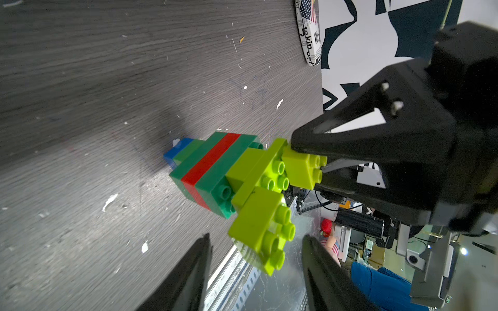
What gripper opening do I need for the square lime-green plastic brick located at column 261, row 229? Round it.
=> Just about 3 centimeters.
